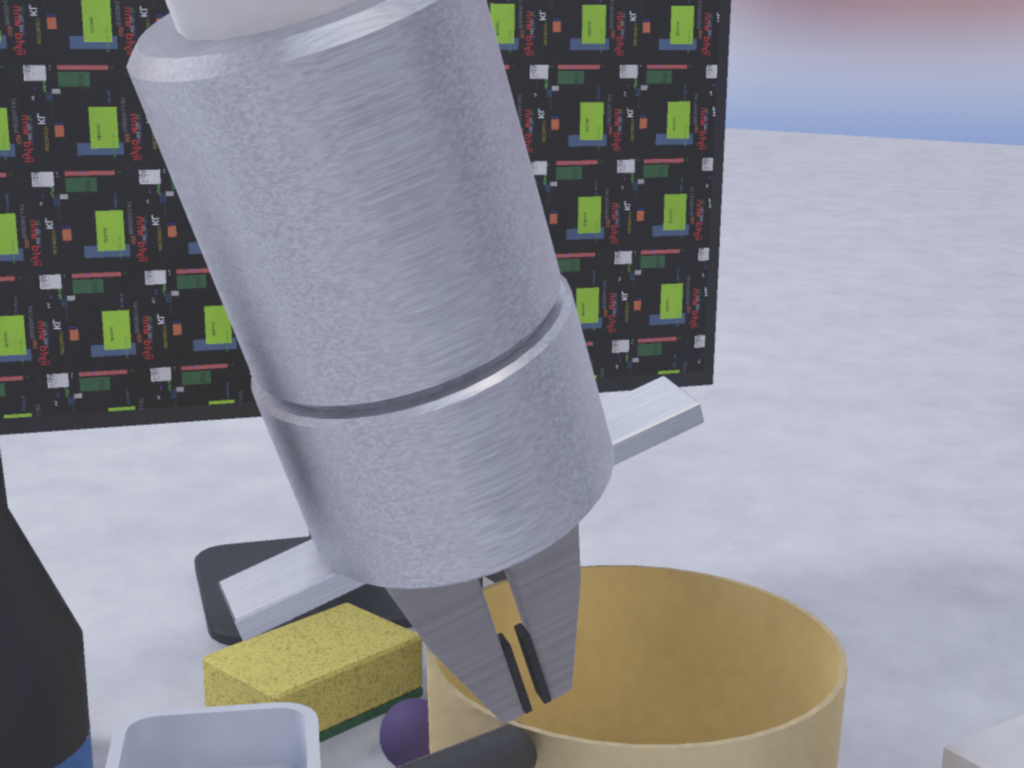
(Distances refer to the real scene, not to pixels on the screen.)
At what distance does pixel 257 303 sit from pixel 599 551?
86.4cm

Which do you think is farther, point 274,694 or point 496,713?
point 274,694

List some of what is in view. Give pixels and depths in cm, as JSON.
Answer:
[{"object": "ball", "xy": [405, 731], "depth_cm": 75.9}]

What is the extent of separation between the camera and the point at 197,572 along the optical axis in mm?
1031

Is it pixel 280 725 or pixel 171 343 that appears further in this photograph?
pixel 171 343

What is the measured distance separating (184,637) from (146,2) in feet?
1.364

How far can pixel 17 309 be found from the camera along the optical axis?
91.1 centimetres

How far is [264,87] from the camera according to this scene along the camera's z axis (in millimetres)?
231

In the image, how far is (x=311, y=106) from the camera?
9.16 inches

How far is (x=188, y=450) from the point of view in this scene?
1.346 meters

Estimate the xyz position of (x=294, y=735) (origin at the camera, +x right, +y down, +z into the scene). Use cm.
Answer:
(-12.0, 19.4, 77.3)

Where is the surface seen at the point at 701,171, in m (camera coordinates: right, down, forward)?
(0.139, -0.155, 1.026)

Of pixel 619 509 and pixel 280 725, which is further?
pixel 619 509

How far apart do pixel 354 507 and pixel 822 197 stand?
3148 mm

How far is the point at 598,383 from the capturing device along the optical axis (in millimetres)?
1044

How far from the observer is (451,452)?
266 mm

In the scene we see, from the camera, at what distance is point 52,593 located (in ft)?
1.636

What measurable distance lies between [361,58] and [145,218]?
724 millimetres
